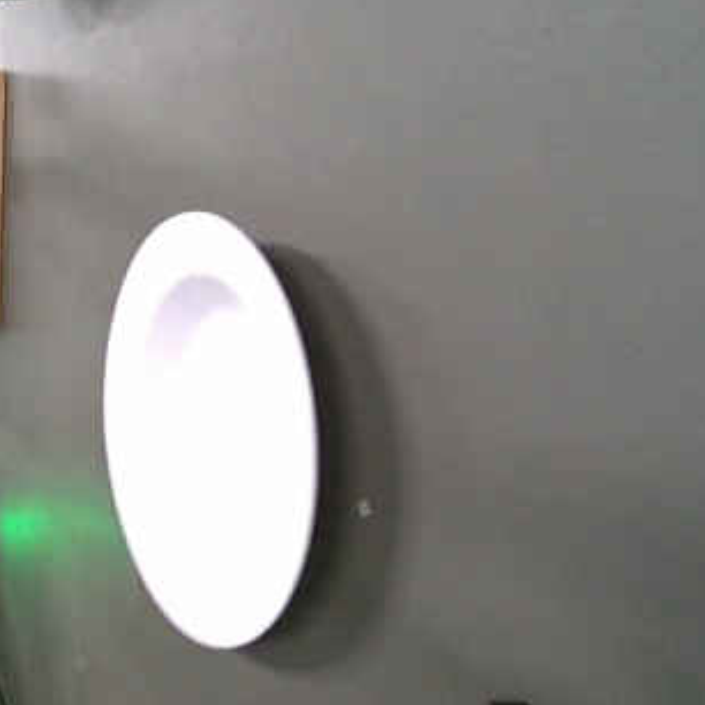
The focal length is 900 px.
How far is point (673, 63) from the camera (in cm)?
25.6
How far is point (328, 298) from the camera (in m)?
0.404
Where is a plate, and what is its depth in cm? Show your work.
Pixel: (206, 385)
Edge pixels: (210, 215), (210, 646)
Apparent size = 646 - 215 = 431 px
Real size ≈ 21.2 cm
Distance = focal length * real size / apparent size = 900 * 21.2 / 431 = 44.3 cm
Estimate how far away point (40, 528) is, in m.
0.778
